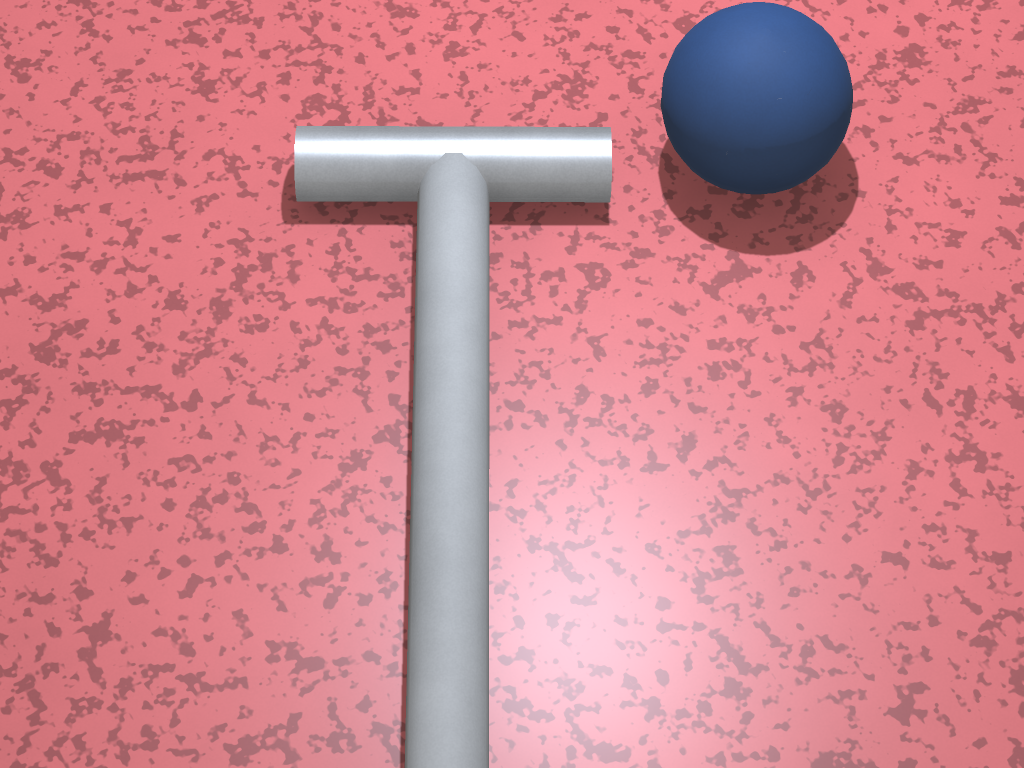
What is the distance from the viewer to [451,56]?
89.8 cm

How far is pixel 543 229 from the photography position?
0.85m

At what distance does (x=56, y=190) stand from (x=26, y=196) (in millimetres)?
11

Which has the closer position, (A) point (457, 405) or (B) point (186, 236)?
(A) point (457, 405)

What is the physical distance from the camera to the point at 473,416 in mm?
776

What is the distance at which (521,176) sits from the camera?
83.8 cm

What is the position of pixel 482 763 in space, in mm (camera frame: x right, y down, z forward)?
(-9, 111, 709)

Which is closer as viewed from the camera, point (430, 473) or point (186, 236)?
point (430, 473)

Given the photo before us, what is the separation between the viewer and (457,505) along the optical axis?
2.472ft

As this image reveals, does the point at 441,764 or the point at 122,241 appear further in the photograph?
the point at 122,241

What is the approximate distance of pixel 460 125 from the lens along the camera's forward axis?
87.8cm

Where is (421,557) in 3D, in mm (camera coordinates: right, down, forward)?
(-28, 54, 746)

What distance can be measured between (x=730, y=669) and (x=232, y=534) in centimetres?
16.5

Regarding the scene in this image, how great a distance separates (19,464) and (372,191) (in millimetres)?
155

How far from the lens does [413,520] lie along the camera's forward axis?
758 mm

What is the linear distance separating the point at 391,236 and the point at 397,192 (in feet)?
0.05

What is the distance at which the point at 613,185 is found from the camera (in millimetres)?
863
